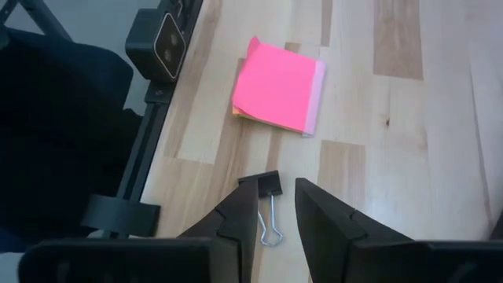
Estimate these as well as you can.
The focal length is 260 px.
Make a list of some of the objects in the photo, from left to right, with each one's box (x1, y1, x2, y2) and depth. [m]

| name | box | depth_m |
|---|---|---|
| pink sticky note pad | [233, 37, 325, 135] | 0.227 |
| black binder clip | [238, 171, 283, 247] | 0.202 |

